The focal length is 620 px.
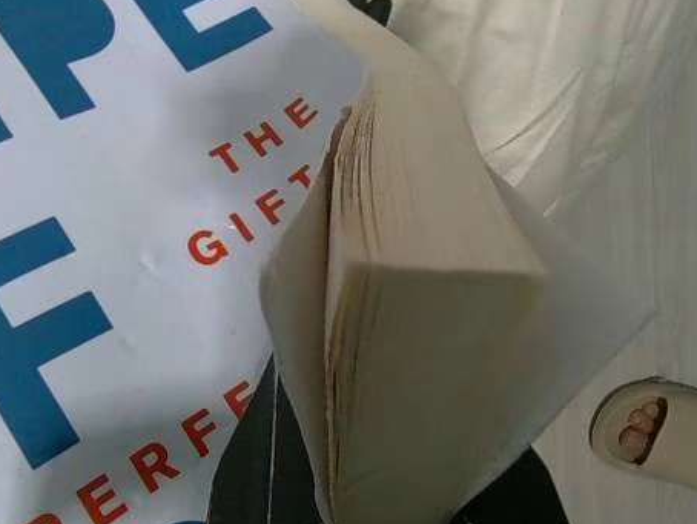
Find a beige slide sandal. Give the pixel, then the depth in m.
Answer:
(671,437), 0.677 m

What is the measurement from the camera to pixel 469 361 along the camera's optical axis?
63mm

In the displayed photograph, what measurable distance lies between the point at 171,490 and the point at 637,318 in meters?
0.07

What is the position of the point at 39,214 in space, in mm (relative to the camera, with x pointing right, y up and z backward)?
(-59, 9, -113)

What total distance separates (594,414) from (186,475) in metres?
0.67

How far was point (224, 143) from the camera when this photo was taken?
0.13m

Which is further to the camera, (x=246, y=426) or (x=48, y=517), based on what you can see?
(x=48, y=517)

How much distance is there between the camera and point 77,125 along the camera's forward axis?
121mm

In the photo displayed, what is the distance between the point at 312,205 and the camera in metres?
0.08

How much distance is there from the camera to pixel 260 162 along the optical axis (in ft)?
0.41

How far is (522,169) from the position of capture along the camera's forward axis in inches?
9.12

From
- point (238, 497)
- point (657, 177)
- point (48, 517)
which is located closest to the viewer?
point (238, 497)

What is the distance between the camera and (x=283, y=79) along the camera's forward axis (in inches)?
5.27

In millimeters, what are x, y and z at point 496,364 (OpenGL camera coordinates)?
(15, -10, -64)

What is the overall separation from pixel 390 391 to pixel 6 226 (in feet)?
0.28

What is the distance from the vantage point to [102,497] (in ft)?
0.32

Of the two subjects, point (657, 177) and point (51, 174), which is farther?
point (657, 177)

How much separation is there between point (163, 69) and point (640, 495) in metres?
0.74
